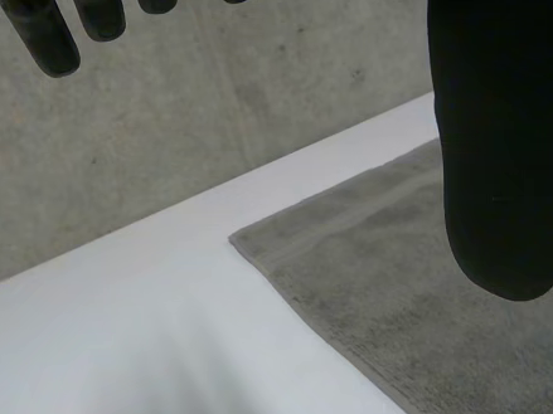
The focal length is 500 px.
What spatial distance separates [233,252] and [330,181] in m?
0.162

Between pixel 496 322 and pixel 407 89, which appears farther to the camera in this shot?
pixel 407 89

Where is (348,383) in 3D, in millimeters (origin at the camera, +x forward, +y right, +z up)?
(301, 43, -105)

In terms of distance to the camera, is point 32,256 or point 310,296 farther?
point 32,256

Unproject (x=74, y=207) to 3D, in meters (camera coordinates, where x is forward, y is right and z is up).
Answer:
(0.653, -0.271, 0.000)

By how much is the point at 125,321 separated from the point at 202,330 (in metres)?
0.091

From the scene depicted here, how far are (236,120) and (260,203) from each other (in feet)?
0.555

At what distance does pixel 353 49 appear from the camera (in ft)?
2.516

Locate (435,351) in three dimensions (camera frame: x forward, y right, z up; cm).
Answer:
(29.9, 9.3, -8.5)

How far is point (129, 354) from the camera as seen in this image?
399 mm

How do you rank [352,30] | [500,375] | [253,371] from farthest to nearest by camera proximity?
[352,30]
[253,371]
[500,375]

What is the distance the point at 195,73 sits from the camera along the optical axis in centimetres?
67.5

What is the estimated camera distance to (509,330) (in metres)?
0.297

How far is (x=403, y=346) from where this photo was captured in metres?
0.310

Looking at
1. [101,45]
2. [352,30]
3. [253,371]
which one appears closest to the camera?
[253,371]

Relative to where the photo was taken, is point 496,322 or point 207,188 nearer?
point 496,322

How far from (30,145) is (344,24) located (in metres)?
0.483

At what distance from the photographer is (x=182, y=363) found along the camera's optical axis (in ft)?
1.206

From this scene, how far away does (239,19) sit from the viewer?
681mm

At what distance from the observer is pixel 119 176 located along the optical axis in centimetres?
66.7

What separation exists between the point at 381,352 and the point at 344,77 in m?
0.548

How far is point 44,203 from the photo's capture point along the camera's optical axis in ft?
2.084

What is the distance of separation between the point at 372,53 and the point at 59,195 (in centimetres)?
51.5
